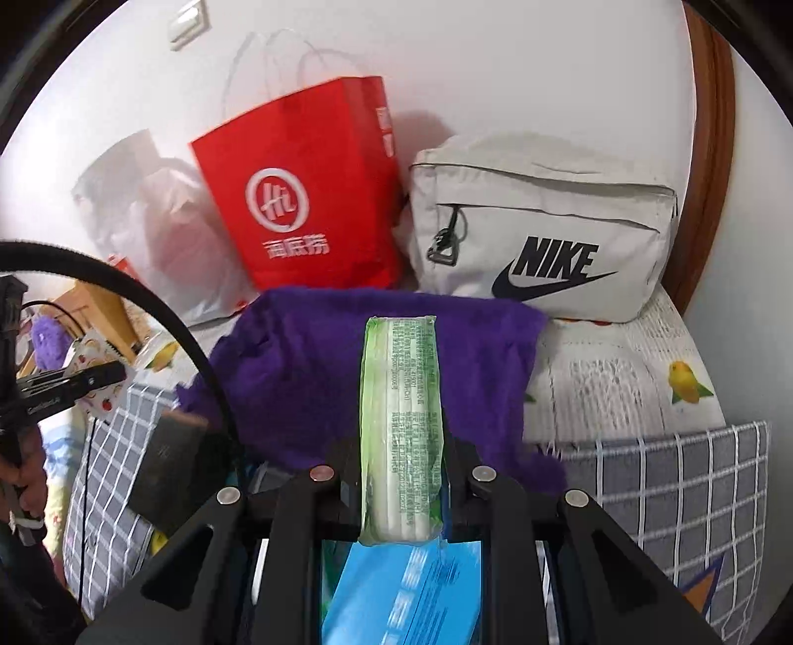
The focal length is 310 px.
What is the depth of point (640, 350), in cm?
27.9
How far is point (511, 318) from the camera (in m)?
0.29
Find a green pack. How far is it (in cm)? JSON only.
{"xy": [400, 386], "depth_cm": 9.0}
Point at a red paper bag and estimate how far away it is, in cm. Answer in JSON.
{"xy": [301, 175], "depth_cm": 28.2}
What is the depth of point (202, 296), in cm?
38.6
